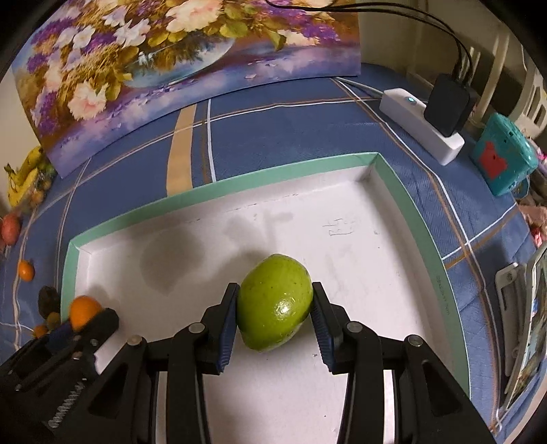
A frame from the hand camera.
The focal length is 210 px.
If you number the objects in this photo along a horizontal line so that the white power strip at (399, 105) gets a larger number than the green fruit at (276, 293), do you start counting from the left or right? left
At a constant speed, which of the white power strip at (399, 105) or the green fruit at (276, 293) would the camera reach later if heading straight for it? the white power strip
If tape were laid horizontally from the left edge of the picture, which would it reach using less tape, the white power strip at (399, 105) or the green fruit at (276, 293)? the green fruit
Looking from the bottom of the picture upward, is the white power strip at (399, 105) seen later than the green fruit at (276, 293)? yes
